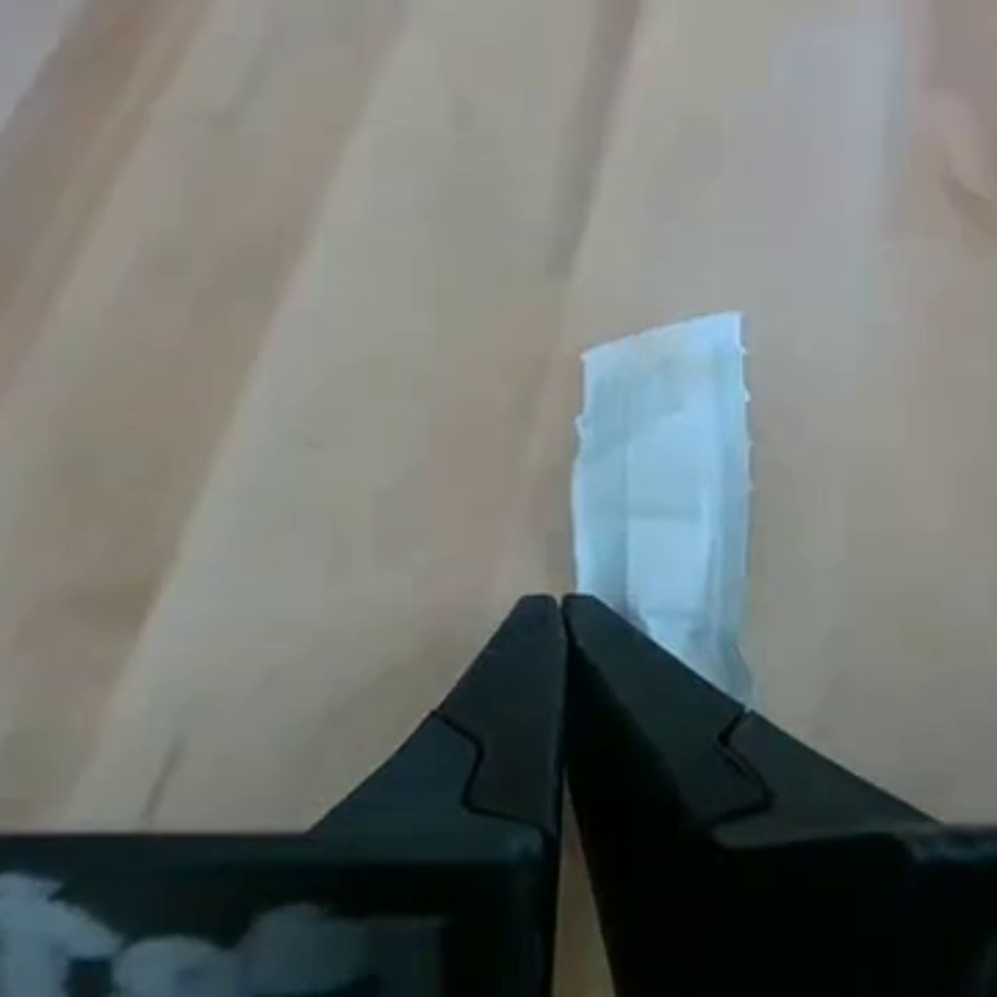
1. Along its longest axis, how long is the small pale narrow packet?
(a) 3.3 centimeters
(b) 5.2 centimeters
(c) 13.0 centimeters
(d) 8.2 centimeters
(a) 3.3 centimeters
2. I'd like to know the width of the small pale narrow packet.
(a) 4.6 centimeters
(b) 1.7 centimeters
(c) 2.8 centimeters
(b) 1.7 centimeters
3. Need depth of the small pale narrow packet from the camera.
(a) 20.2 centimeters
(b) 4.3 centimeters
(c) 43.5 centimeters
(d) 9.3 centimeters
(d) 9.3 centimeters
